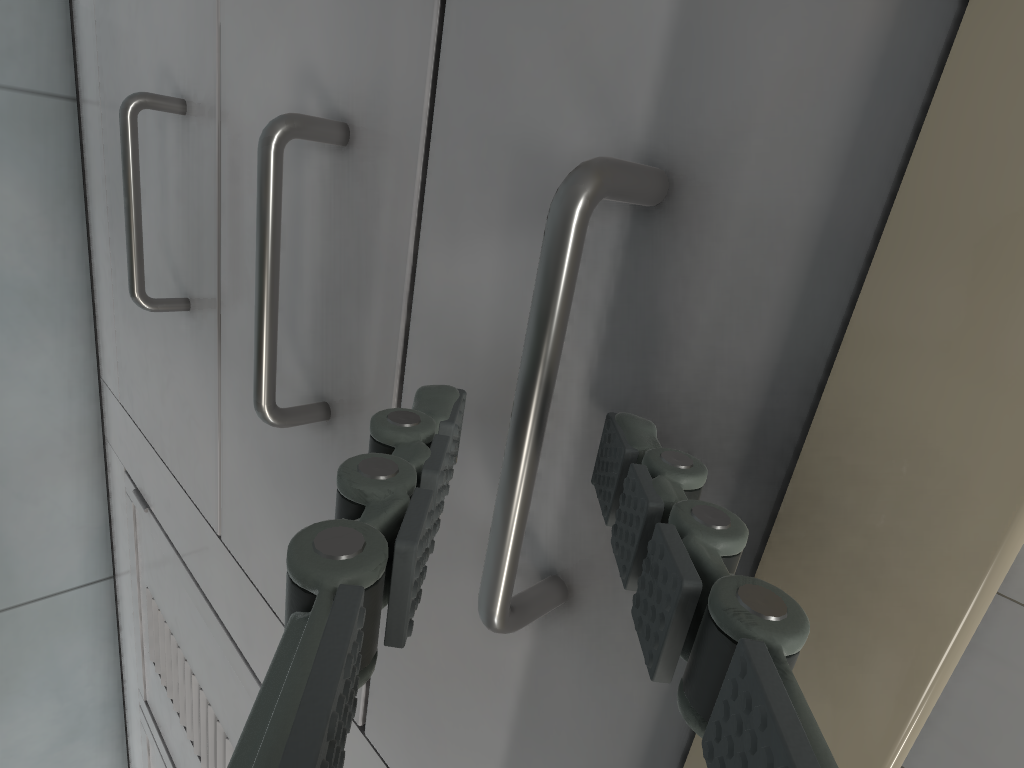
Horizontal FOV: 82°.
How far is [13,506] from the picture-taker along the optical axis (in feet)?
2.32

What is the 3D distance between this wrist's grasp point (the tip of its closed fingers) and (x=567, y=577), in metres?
0.08

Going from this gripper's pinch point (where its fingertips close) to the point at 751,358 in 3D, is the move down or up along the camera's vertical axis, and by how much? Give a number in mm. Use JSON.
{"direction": "up", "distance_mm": 28}

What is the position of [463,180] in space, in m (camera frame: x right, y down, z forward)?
(-0.018, -0.076, 0.220)

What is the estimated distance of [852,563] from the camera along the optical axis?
12.7 cm

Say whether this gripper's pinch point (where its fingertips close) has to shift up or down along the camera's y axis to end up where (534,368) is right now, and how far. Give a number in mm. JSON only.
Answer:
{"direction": "up", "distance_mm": 25}

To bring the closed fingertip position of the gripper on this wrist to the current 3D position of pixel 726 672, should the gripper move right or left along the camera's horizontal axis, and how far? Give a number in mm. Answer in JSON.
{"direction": "right", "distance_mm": 28}

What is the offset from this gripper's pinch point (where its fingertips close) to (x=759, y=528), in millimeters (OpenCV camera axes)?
(61, 17, 9)

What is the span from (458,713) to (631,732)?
101 mm

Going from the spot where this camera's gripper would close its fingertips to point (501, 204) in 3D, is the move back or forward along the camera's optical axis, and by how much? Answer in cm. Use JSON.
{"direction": "forward", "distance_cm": 6.0}

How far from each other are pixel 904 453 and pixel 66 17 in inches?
31.42

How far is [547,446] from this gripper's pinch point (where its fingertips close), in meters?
0.06

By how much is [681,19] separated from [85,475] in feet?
2.83

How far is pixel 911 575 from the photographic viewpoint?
119mm

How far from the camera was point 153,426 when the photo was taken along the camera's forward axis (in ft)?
1.88

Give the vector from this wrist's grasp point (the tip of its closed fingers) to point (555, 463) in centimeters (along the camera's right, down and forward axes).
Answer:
(1.0, 0.6, 5.8)

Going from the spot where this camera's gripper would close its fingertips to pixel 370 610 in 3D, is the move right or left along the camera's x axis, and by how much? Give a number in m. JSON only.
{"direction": "left", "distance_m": 0.026}

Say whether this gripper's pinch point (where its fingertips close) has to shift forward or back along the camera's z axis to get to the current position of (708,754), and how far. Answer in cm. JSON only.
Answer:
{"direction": "back", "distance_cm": 6.0}

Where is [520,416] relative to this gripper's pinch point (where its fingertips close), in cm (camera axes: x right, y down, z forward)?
(-0.3, -1.2, 1.2)

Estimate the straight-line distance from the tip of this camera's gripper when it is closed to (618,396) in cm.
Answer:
4.9
